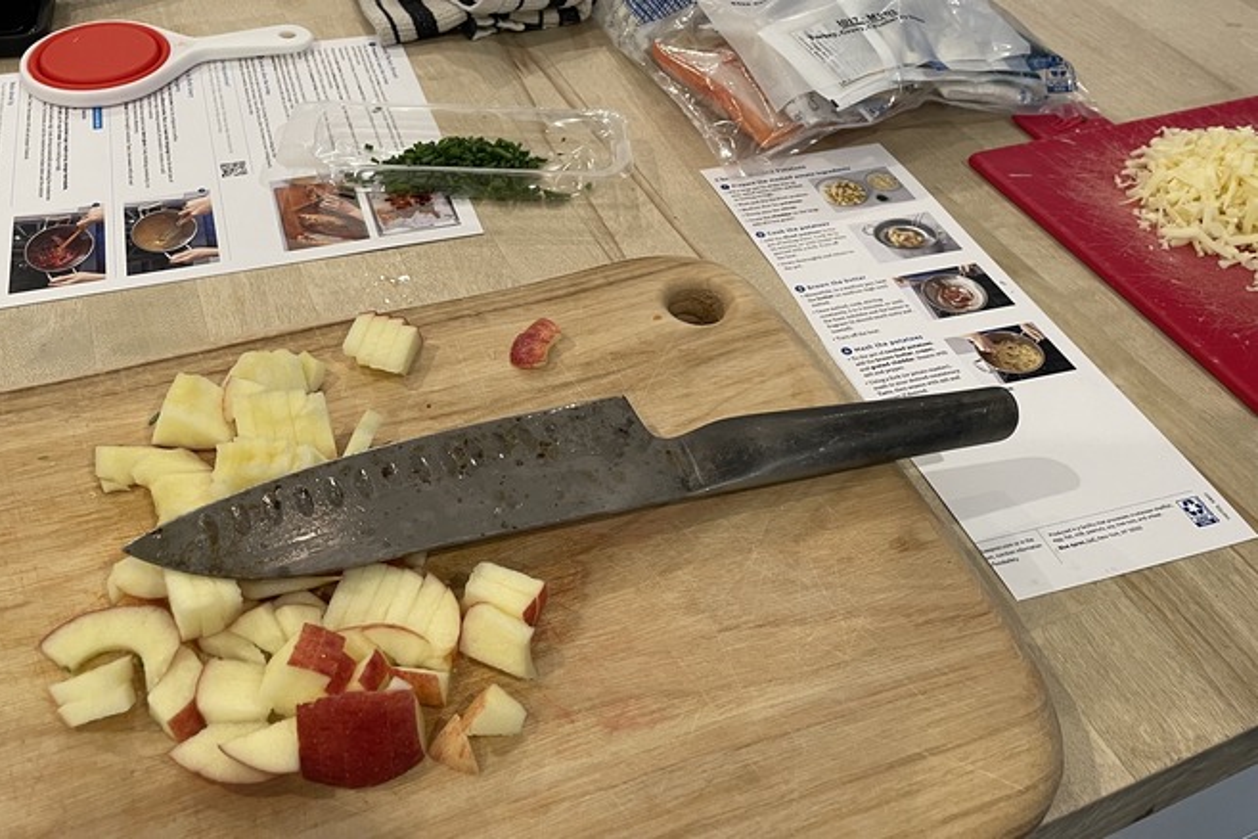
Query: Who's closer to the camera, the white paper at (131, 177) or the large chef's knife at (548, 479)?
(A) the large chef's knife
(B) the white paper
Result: A
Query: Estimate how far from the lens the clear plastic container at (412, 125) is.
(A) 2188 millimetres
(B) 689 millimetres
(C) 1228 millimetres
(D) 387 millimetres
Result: B
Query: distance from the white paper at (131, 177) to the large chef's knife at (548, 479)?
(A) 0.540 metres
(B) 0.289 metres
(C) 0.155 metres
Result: B
